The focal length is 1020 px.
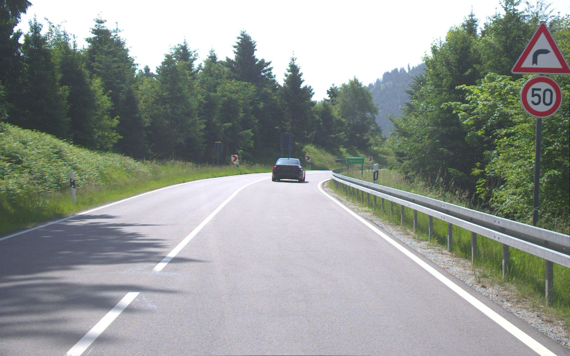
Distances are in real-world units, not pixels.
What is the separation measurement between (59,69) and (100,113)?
497cm

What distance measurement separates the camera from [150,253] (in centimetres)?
1512

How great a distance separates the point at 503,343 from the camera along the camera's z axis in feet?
27.1

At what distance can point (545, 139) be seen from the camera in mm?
25312

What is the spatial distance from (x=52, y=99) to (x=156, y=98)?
2537cm

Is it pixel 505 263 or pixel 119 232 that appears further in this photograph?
pixel 119 232

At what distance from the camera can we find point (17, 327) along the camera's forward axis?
8.94m

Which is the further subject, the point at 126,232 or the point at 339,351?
the point at 126,232

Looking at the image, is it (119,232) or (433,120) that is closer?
(119,232)

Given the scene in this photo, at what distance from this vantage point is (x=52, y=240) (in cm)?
1799

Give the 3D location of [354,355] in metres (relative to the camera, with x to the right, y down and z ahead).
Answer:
(0.54, 1.35, 7.64)

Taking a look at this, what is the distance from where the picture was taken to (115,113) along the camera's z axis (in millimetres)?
62465

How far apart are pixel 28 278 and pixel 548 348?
6.83 meters

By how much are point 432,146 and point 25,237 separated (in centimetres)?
3047

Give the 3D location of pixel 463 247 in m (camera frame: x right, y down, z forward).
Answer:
(2.84, 1.15, 16.03)

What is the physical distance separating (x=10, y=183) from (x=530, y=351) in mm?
23855

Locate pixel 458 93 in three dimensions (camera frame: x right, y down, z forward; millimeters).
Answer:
(8005, -3641, 46323)

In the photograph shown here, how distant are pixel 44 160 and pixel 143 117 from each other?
3833 cm

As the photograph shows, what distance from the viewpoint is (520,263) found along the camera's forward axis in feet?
41.7

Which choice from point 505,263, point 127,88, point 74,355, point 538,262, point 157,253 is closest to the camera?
point 74,355

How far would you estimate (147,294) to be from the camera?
10.8m

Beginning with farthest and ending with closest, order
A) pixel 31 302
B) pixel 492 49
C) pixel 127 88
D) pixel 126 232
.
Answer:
1. pixel 127 88
2. pixel 492 49
3. pixel 126 232
4. pixel 31 302

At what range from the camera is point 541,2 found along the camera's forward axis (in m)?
50.2
